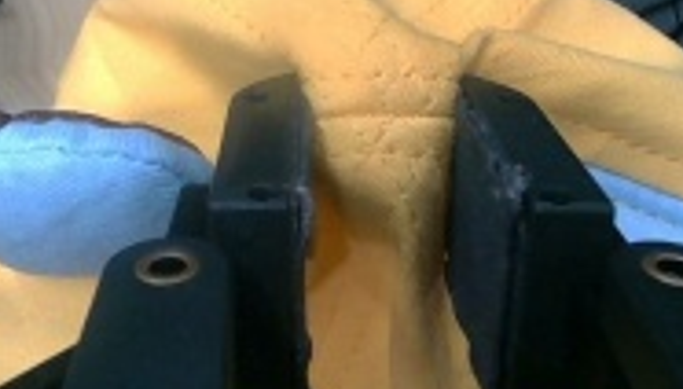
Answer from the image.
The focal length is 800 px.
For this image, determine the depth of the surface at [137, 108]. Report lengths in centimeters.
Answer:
Roughly 12.9 cm.
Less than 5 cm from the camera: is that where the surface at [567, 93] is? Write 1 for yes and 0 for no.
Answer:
0
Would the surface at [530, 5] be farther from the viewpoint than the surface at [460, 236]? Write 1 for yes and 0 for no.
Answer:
1
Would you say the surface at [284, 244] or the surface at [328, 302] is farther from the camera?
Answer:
The surface at [328, 302].
